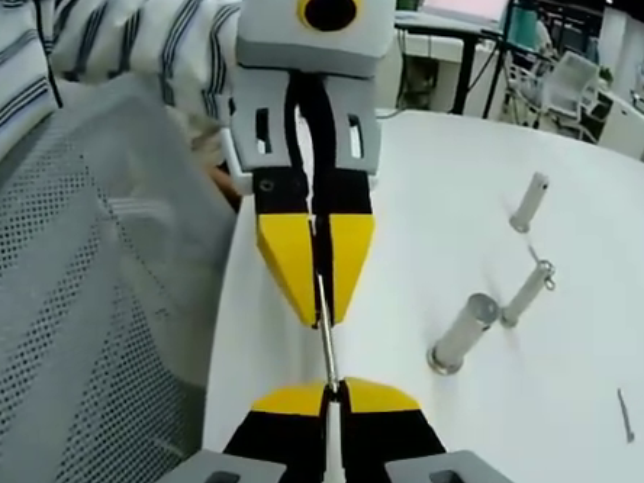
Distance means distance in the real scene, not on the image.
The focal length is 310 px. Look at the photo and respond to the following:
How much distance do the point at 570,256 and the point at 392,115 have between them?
34.8 centimetres

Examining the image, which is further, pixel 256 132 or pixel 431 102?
pixel 431 102

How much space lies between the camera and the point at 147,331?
177 millimetres

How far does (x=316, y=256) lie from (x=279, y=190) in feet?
0.10

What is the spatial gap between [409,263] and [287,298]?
5.92 inches

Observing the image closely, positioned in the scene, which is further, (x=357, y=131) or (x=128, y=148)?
(x=128, y=148)

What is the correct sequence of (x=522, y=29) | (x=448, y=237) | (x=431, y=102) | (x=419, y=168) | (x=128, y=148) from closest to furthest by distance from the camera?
1. (x=128, y=148)
2. (x=448, y=237)
3. (x=419, y=168)
4. (x=522, y=29)
5. (x=431, y=102)

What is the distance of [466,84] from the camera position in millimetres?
713

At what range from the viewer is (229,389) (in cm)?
17.0

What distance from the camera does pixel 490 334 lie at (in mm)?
197

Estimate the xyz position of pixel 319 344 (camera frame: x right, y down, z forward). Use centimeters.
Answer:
(-0.2, 6.8, 19.5)

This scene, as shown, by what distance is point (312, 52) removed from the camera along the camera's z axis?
0.13 metres

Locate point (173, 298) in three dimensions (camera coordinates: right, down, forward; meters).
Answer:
(-0.110, 0.041, 0.205)

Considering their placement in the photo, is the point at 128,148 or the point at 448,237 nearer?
the point at 128,148

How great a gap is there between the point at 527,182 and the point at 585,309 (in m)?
0.21

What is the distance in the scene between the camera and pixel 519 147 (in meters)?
0.43

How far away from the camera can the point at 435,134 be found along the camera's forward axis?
430 millimetres

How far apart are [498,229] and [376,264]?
0.471 feet

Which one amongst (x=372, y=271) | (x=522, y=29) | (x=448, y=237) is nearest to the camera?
(x=372, y=271)

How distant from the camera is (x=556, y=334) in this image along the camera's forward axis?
190mm

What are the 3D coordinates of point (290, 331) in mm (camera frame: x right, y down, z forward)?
(-21, 61, 202)

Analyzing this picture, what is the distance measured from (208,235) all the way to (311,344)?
132mm

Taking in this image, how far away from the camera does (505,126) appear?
1.619 feet
